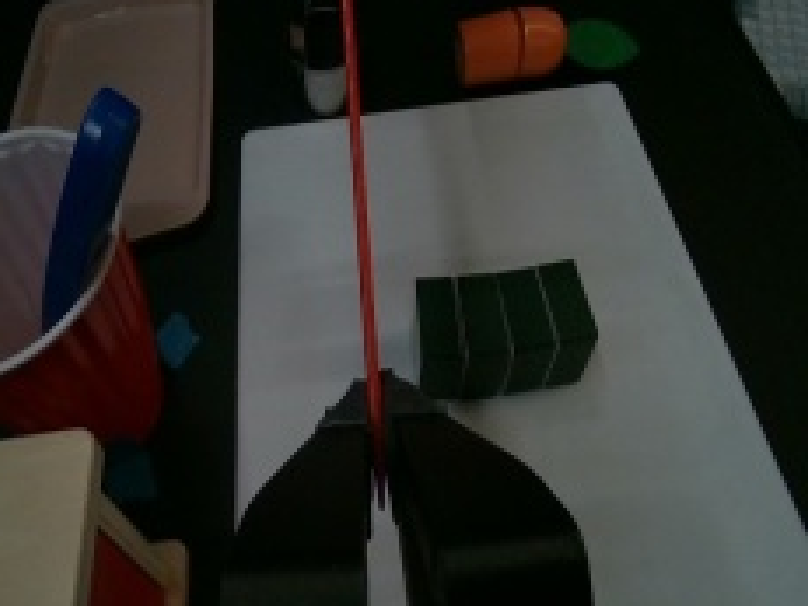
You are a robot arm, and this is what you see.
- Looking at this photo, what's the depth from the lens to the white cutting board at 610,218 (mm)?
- 337 millimeters
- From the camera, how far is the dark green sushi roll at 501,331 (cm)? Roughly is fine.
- 26 centimeters
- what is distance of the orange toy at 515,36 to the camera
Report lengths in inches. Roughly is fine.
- 15 inches
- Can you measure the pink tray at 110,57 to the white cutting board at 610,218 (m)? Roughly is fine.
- 0.39 meters
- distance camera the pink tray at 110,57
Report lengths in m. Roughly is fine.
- 0.43 meters
